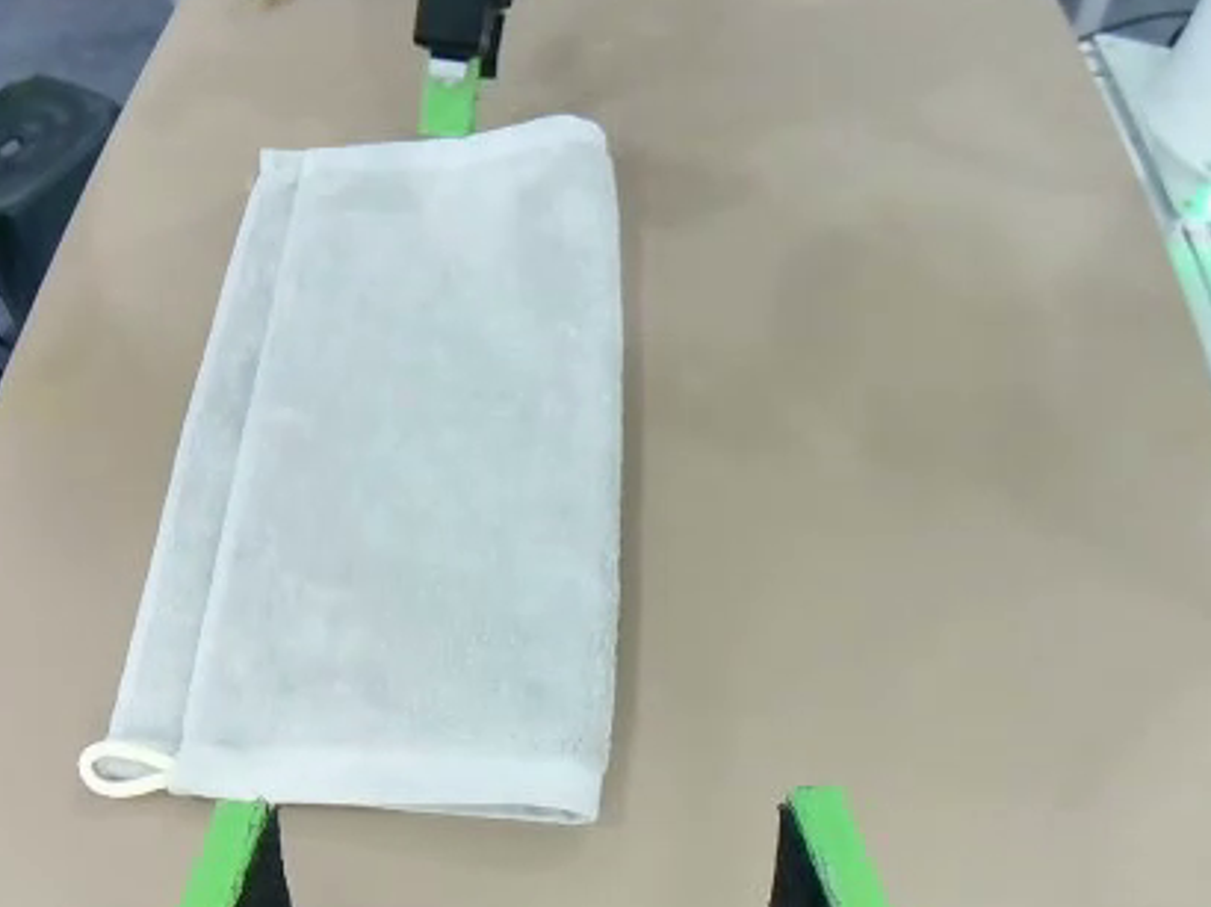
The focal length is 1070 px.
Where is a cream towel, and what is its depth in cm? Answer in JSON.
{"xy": [403, 494], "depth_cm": 43.0}
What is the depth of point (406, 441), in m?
0.442
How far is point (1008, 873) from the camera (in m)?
0.351
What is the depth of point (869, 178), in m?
0.517
